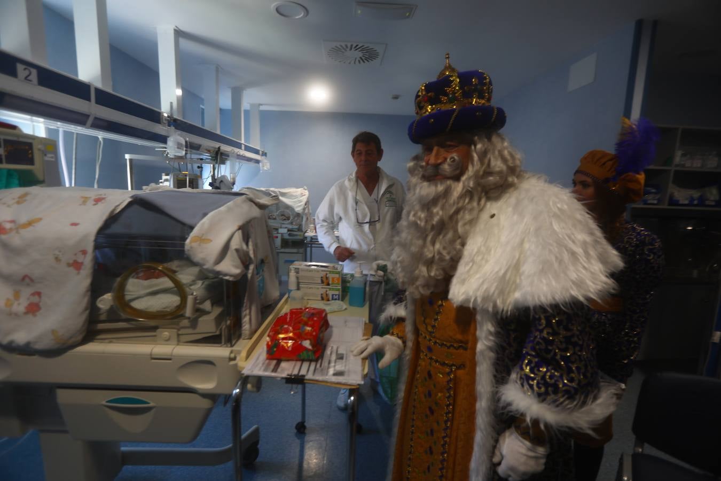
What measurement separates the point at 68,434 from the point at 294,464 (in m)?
1.01

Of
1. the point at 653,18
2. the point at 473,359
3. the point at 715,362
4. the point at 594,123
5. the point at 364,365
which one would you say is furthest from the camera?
the point at 594,123

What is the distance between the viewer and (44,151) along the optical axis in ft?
4.66

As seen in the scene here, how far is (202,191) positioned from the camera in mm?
1345

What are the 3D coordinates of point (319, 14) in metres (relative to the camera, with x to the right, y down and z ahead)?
(-0.31, -1.71, 2.44)

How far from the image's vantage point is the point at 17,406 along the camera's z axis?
1200 mm

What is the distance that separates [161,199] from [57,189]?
0.40 meters

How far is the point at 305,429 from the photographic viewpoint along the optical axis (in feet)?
6.38

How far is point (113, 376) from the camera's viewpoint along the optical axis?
3.47 feet

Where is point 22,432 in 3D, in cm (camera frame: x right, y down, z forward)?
(-128, 73, 122)

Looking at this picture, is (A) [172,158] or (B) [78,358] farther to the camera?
(A) [172,158]

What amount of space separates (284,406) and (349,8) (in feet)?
9.35

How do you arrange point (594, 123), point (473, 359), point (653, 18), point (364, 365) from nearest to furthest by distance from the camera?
point (473, 359) < point (364, 365) < point (653, 18) < point (594, 123)

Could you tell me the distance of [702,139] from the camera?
118 inches

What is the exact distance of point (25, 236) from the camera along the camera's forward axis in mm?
982

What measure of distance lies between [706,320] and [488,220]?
9.76ft

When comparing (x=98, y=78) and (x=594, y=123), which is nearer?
(x=98, y=78)

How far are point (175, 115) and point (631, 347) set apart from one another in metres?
3.62

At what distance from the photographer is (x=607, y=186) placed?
1393mm

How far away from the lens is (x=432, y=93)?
904 mm

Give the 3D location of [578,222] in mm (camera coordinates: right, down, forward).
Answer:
(499, -41, 736)

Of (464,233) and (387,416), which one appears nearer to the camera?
(464,233)

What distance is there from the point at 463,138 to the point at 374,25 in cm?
226
